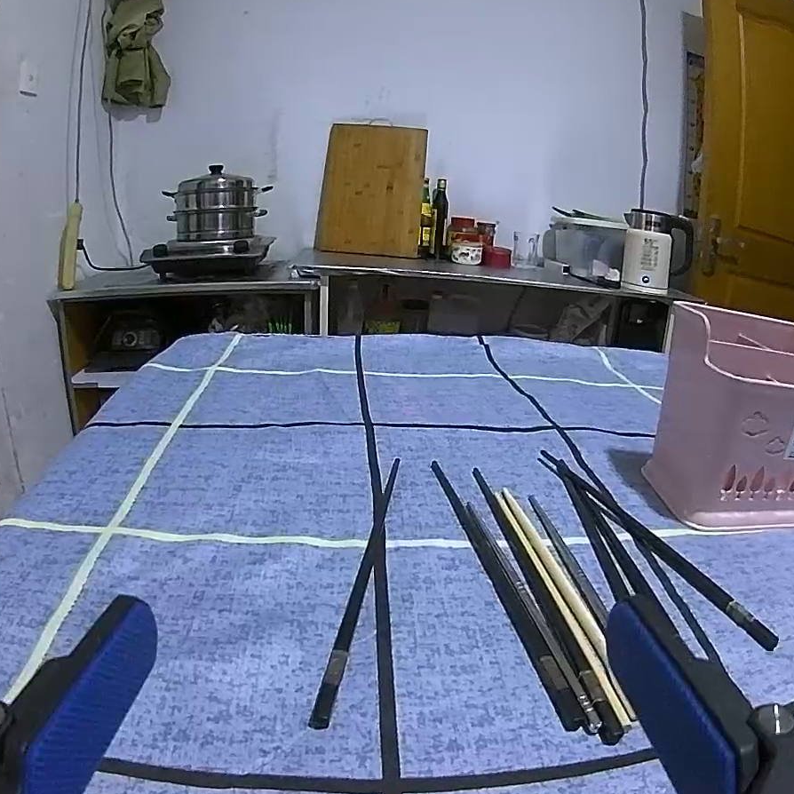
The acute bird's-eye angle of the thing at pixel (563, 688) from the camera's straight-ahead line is 17 deg.
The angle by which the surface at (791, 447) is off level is 88 deg.
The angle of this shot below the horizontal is 21 deg.
